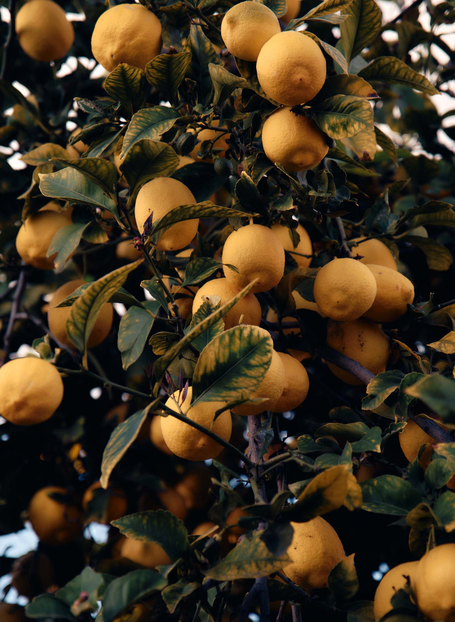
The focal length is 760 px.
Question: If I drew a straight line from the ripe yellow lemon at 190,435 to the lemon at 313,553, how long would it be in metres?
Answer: 0.154 m.

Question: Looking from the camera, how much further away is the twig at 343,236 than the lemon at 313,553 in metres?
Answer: 0.162 m.

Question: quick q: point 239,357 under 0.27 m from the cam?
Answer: No.

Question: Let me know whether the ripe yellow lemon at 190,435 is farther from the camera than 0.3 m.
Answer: Yes.

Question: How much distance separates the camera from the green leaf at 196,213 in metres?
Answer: 0.690 m.

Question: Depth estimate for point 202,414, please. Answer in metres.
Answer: 0.680 m.

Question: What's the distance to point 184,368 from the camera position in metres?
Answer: 0.736 m.

